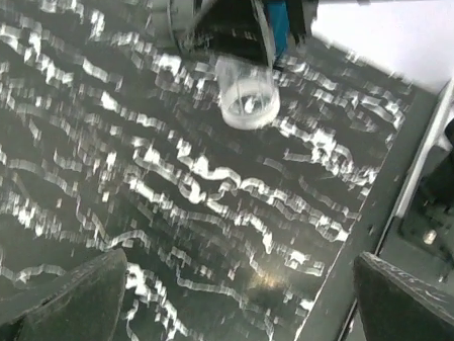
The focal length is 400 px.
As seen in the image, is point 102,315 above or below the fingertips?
below
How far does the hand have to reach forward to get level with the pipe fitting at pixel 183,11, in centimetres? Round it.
22 cm
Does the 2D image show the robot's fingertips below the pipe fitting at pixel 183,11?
yes
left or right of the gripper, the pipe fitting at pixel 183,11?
left
